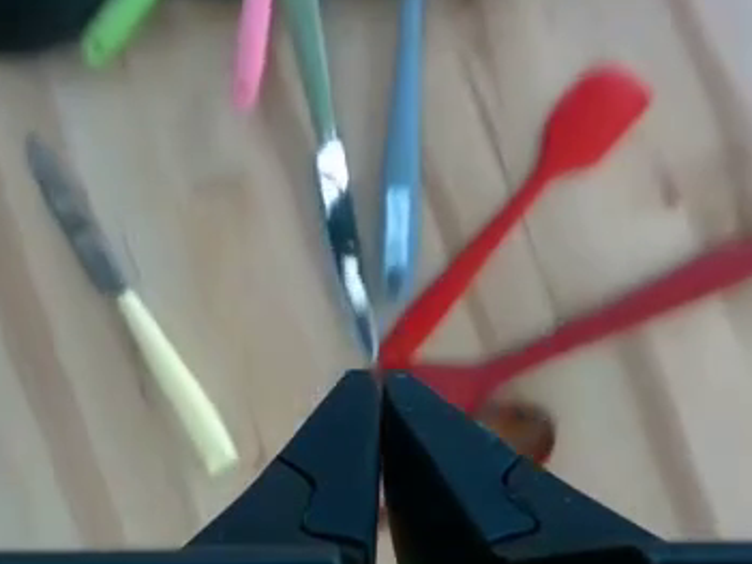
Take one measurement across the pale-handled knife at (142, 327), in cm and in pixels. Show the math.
Actual size ≈ 21.4 cm
Opposite edges: (28, 142), (228, 467)
Apparent size = √((228 - 28)² + (467 - 142)²) = 382 px
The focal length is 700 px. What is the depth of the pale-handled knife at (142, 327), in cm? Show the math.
Depth = focal length · actual size / apparent size = 700 · 21.4 / 382 = 39.2 cm
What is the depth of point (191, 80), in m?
0.390
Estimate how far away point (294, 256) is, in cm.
38.7
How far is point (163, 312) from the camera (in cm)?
38.9
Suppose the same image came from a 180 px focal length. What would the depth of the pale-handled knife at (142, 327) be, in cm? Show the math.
Depth = focal length · actual size / apparent size = 180 · 21.4 / 382 = 10.1 cm
